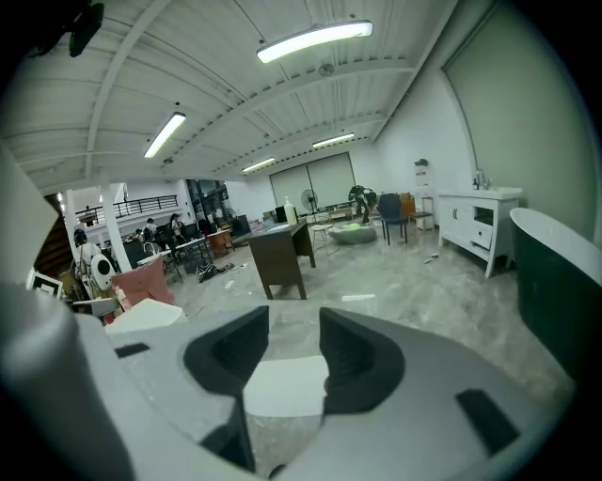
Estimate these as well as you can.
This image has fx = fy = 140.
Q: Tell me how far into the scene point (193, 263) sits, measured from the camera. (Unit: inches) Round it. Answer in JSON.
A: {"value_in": 128}
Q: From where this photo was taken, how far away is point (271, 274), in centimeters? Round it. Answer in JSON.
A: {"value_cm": 143}
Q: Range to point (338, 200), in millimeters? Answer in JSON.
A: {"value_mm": 4974}
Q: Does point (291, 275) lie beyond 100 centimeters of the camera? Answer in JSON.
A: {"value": true}
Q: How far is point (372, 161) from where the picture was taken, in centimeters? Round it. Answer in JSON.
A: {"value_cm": 437}
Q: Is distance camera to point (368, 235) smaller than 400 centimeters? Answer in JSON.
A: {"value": true}
